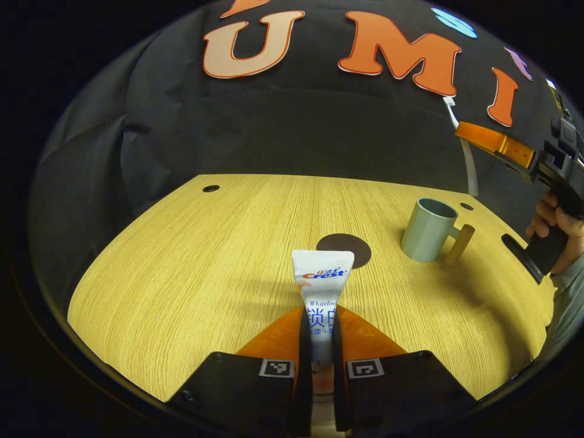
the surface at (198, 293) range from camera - 241 millimeters
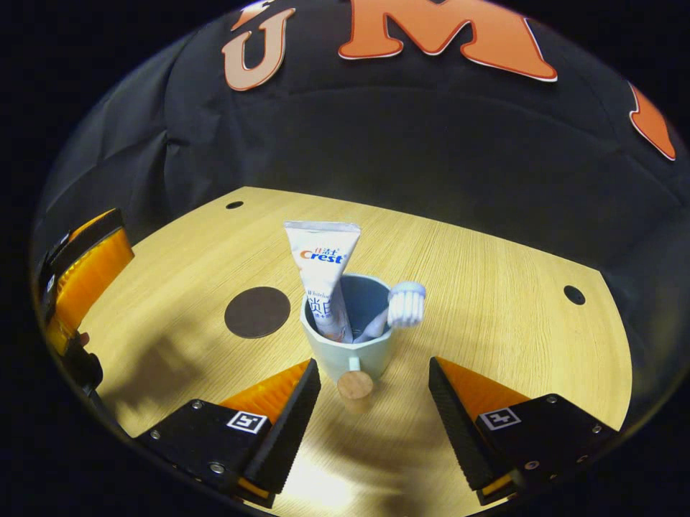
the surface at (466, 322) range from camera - 250 millimeters
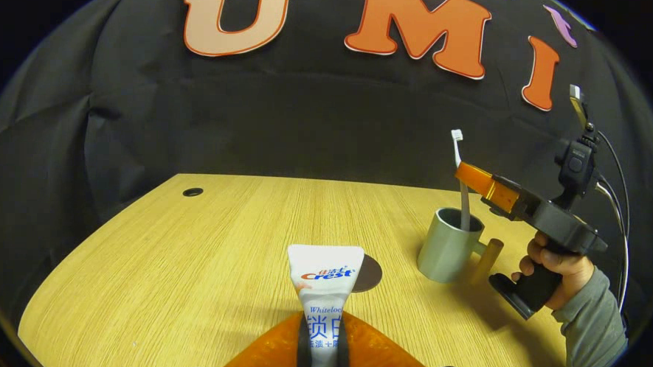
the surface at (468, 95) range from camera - 547 millimeters
